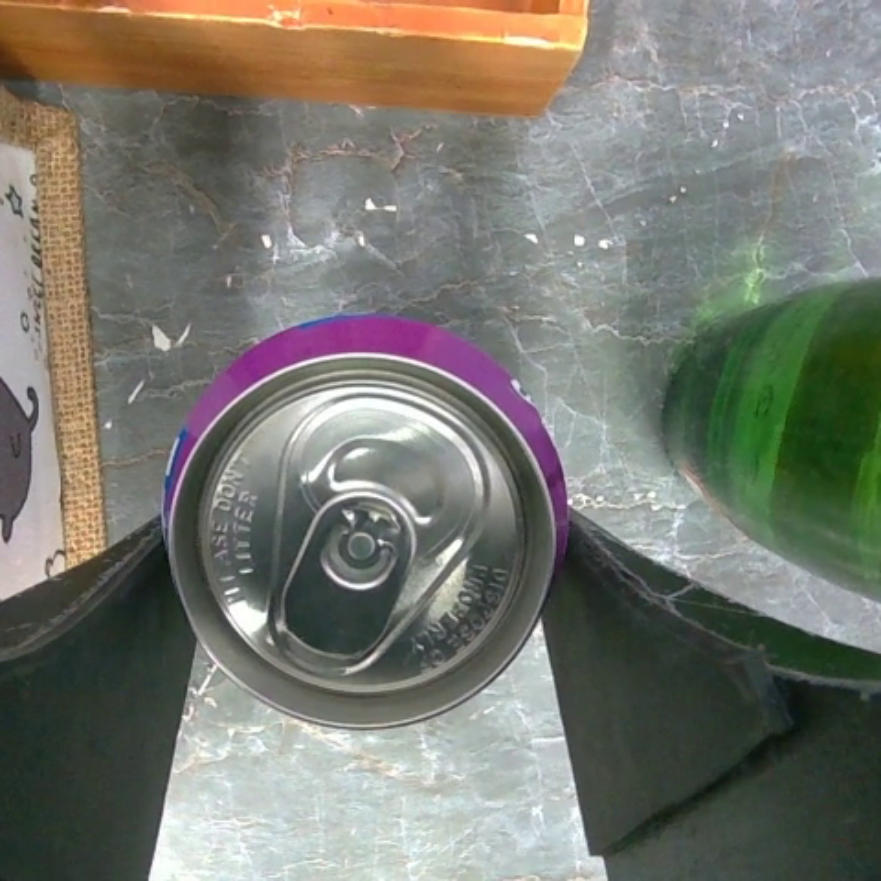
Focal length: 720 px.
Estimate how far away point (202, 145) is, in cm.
20.3
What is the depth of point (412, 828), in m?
0.226
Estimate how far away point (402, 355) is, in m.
0.102
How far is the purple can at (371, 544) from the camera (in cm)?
11.1
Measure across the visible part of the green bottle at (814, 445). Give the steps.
Actual size ≈ 6.0 cm
Edges: (814, 290), (814, 571)
Apparent size = 571 − 290 = 281 px
